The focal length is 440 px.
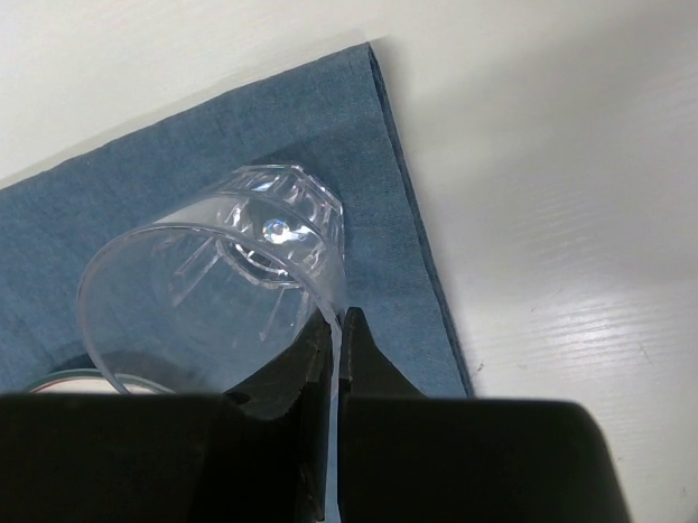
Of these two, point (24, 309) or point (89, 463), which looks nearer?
point (89, 463)

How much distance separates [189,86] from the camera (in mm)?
207

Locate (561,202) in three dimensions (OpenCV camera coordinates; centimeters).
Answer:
(9.4, -2.6, 19.1)

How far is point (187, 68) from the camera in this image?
20.5cm

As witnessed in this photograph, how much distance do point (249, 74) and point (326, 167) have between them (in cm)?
5.5

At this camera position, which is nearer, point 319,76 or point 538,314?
point 319,76

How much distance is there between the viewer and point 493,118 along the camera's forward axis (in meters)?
0.186

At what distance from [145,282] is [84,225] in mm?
85

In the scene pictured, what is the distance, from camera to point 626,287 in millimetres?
198

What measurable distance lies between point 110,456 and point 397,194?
0.179 metres

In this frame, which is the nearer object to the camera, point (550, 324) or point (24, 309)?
point (550, 324)

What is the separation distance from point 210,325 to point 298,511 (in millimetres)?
137

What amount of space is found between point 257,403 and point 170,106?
0.186m

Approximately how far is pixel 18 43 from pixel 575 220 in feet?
0.918

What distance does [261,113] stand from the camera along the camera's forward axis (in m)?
0.200

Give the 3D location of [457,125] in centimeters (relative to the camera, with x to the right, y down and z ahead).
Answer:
(4.7, -5.9, 19.0)

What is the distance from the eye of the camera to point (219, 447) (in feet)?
0.115

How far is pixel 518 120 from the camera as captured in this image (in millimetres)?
185

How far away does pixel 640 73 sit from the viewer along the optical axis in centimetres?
17.0

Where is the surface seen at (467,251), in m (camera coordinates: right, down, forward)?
(0.056, -0.005, 0.206)

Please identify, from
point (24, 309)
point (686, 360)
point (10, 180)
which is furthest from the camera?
point (24, 309)

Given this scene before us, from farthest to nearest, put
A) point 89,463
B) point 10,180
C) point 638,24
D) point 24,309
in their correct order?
point 24,309, point 10,180, point 638,24, point 89,463

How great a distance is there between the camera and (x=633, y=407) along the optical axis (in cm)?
21.6
